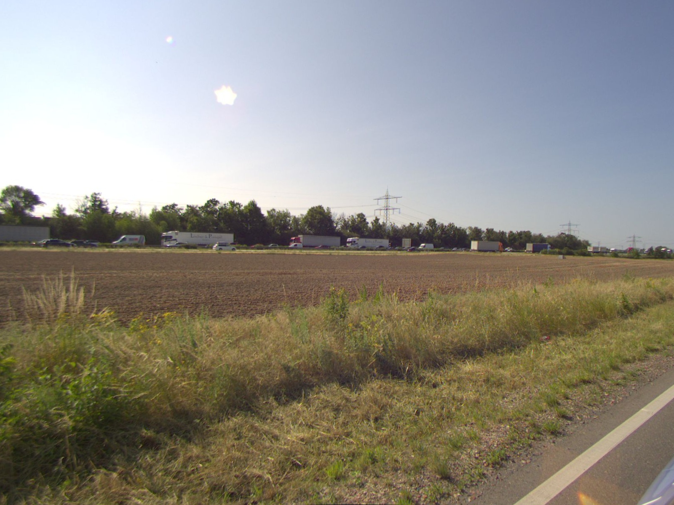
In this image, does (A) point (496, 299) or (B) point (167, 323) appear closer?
(B) point (167, 323)

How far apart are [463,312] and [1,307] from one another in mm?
10459

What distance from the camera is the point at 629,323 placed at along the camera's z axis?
29.8 feet

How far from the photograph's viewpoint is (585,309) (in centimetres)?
955

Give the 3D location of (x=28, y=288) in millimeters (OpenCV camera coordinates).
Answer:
(-10175, 1147, 14283)

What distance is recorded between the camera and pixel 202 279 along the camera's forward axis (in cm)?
1960

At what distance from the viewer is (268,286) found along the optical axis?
16.5m

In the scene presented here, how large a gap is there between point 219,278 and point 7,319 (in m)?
11.8

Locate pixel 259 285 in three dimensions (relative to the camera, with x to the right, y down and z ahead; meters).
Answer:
(-3.08, 1.28, 16.85)

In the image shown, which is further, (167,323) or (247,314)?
(247,314)

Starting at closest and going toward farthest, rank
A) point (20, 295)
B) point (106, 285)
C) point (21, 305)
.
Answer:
point (21, 305) < point (20, 295) < point (106, 285)

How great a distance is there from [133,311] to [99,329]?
224cm

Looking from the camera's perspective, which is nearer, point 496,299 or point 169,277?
point 496,299

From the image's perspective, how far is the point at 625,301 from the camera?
434 inches

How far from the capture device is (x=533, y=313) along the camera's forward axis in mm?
8410

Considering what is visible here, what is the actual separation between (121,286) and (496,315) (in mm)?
13271

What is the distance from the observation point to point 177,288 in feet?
49.8

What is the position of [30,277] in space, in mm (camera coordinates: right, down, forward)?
(-13721, 1065, 19357)

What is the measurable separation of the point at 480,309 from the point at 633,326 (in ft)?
11.0

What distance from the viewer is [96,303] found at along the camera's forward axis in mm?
11060

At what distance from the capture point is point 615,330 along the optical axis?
8.26 m

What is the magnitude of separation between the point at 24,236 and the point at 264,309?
90.3 metres

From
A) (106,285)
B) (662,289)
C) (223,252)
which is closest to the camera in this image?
(662,289)
